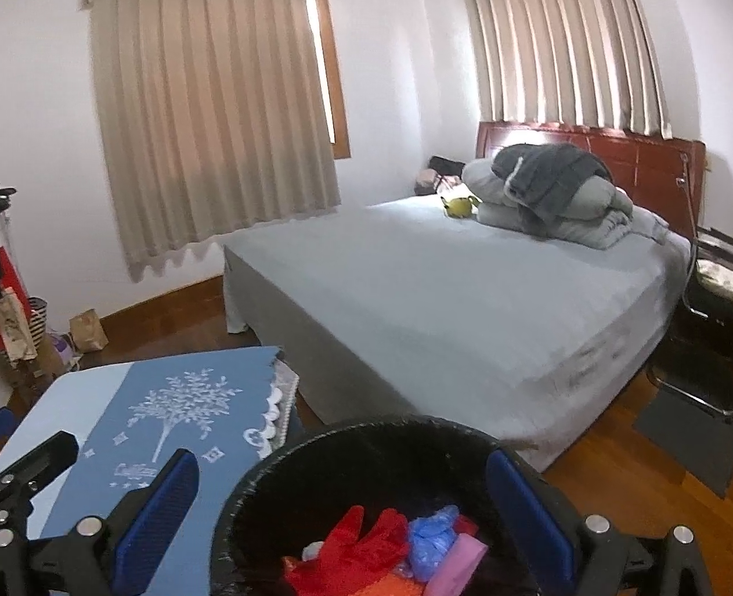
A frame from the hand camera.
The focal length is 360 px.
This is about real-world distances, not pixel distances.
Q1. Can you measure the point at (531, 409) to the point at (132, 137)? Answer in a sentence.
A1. The vector from the point at (531, 409) to the point at (132, 137) has a length of 7.7 feet.

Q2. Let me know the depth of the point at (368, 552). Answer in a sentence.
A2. The camera sees the point at (368, 552) at a depth of 1.1 feet.

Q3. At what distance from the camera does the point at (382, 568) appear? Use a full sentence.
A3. The distance from the camera to the point at (382, 568) comes out to 1.1 feet.

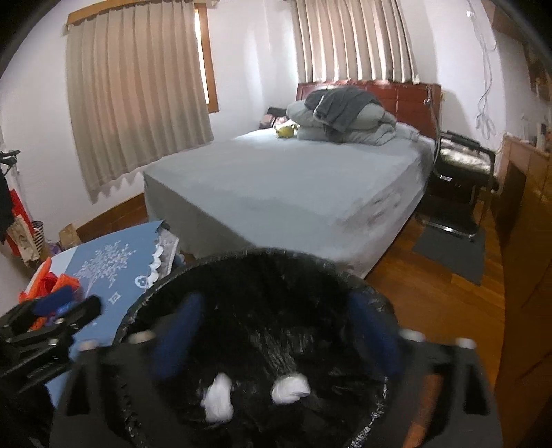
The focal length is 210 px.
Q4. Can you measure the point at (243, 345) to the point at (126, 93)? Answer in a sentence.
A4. The vector from the point at (243, 345) to the point at (126, 93) has a length of 7.9 feet.

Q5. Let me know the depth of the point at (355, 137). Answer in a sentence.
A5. The camera sees the point at (355, 137) at a depth of 3.9 feet.

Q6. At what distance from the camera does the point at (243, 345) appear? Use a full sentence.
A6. The distance from the camera to the point at (243, 345) comes out to 1.1 feet.

